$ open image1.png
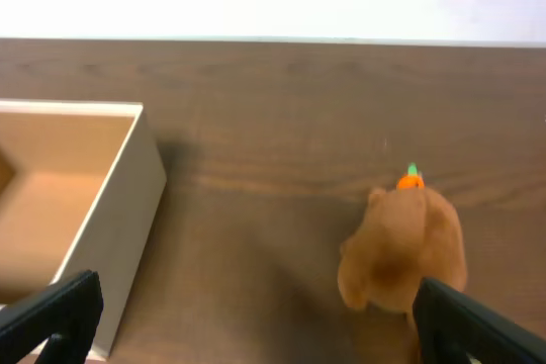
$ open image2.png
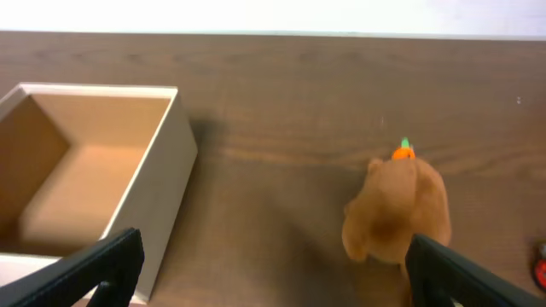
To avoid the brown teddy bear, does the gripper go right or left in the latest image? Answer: left
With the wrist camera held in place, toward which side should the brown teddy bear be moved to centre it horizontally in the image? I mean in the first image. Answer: left
